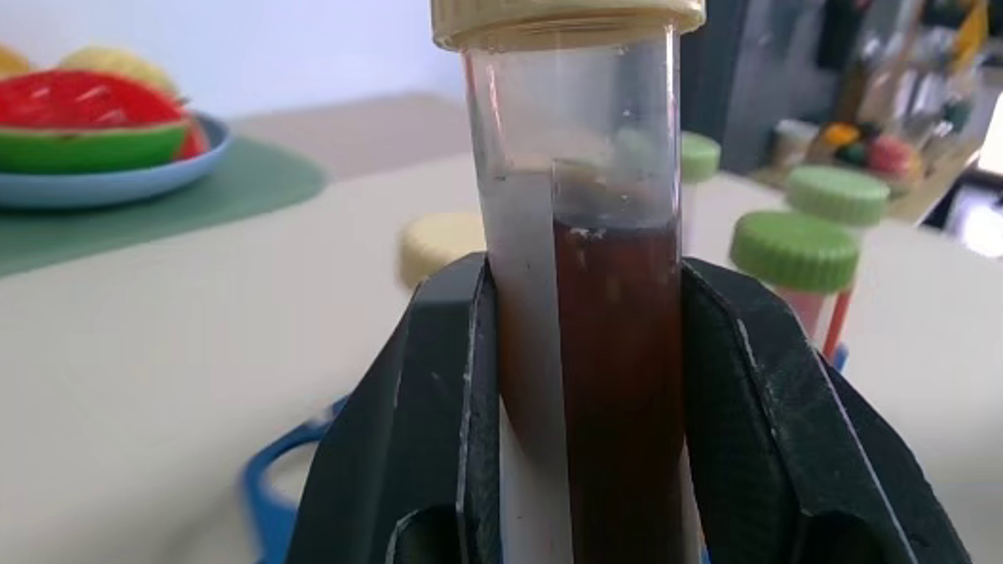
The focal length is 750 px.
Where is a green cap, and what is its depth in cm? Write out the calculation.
Location: (794, 251)
Edge pixels: (734, 239), (855, 263)
Size in pixels = sqrt((855 - 734)^2 + (263 - 239)^2) = 123 px
True size: about 3.4 cm
Depth = focal length * true size / size in pixels = 750 * 3.4 / 123 = 20.7 cm
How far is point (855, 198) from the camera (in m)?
0.263
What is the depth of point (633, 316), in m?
0.085
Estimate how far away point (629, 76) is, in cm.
8.4
